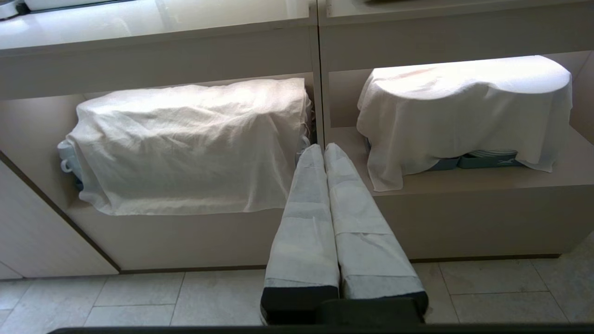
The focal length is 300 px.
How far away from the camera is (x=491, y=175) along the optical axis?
0.880 metres

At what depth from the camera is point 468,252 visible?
1.080 meters

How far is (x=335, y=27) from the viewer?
0.543 metres

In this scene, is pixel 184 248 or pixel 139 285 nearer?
pixel 184 248

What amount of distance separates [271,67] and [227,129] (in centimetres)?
30.5

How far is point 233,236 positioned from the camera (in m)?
1.017

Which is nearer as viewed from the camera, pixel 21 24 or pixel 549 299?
pixel 21 24

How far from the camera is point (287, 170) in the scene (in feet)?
2.843

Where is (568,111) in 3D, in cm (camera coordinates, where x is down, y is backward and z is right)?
(-15.8, -77.8, 70.1)

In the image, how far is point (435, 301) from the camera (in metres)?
1.031

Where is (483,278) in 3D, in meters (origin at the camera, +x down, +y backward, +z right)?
(0.380, -1.071, 0.661)

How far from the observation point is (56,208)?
91.8 centimetres

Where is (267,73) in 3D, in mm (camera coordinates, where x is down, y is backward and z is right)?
(-199, -608, -62)

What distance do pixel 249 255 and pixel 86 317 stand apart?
2.129 ft

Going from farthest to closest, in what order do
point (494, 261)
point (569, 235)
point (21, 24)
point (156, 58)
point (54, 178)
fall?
point (494, 261), point (569, 235), point (54, 178), point (21, 24), point (156, 58)

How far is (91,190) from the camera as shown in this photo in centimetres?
94.1

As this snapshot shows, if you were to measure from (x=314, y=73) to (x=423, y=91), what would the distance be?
1.119ft

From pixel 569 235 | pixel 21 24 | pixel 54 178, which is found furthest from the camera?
pixel 569 235

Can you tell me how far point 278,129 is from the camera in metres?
0.840

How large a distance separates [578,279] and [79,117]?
175.7 centimetres

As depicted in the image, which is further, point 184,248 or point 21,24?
point 184,248

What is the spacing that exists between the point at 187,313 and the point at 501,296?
1100mm

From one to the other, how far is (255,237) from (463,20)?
0.815 meters
